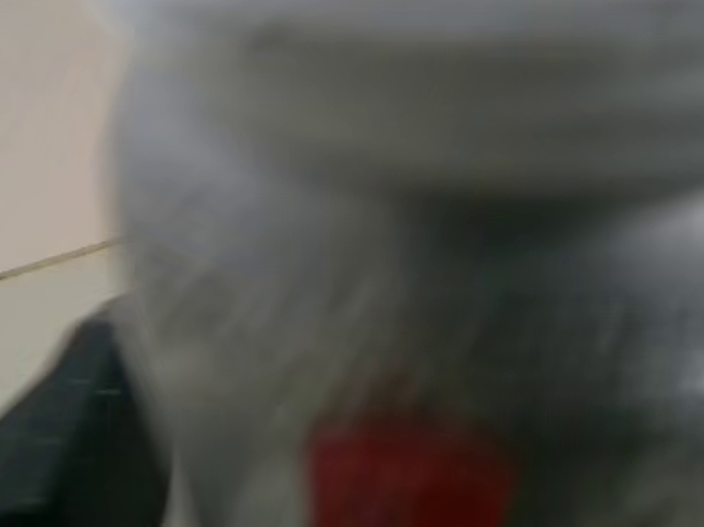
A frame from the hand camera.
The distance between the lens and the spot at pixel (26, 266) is 0.17 metres.
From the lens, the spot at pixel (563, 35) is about 0.10 metres away.
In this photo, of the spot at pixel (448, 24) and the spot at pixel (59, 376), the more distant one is the spot at pixel (448, 24).
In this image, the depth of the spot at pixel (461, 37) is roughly 0.10 metres.
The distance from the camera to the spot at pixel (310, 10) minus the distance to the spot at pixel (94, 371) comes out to 0.04 metres.
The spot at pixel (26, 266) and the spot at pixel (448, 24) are 0.12 metres apart.
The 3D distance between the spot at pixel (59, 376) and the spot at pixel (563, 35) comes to 0.08 metres.
